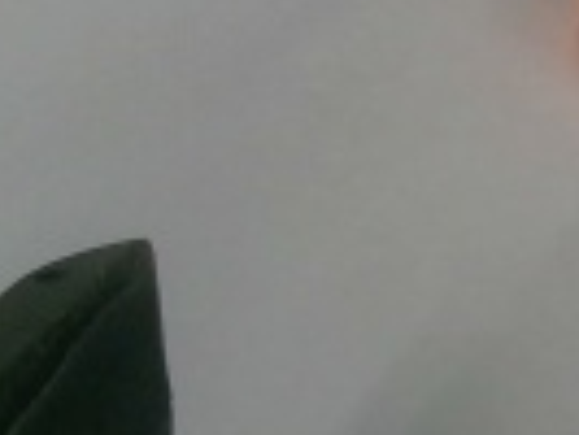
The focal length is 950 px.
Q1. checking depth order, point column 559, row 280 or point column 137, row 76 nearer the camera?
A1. point column 559, row 280

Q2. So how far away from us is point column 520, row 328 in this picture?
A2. approximately 15.7 cm

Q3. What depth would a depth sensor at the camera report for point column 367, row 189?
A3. approximately 17.6 cm

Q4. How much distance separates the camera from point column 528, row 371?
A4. approximately 15.2 cm

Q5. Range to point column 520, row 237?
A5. approximately 16.8 cm

